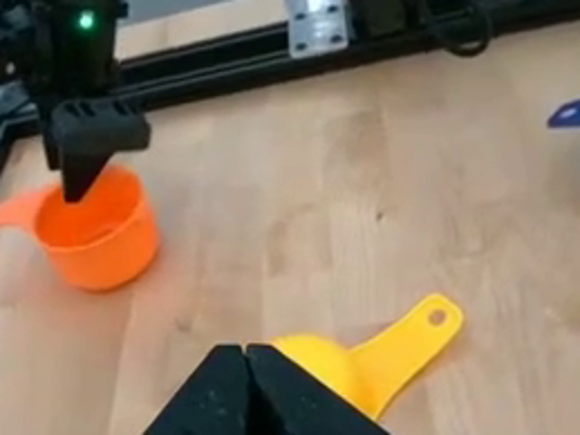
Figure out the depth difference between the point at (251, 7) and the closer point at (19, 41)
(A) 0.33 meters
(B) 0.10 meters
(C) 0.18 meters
(A) 0.33 meters
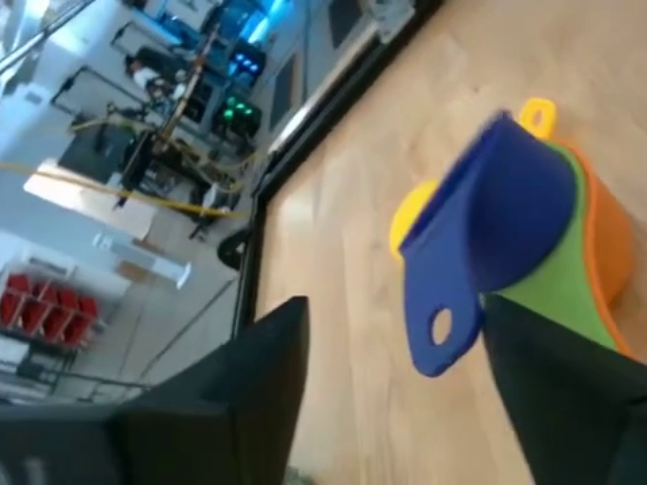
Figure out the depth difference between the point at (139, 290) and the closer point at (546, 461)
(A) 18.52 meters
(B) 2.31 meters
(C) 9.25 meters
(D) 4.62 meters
(D) 4.62 meters
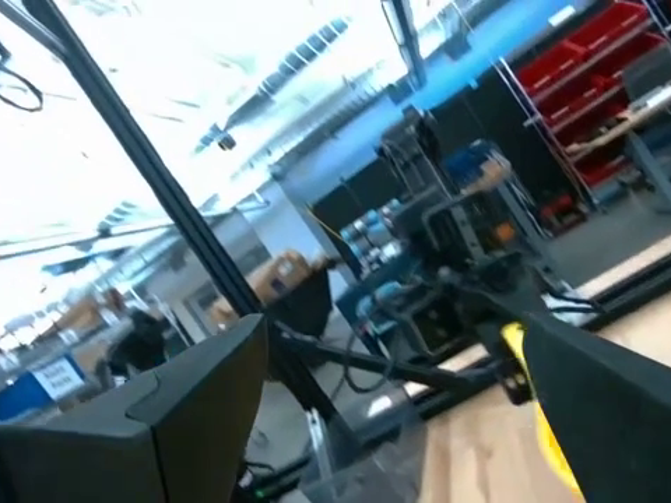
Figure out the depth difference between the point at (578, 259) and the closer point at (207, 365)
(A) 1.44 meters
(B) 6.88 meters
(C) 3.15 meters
(C) 3.15 meters
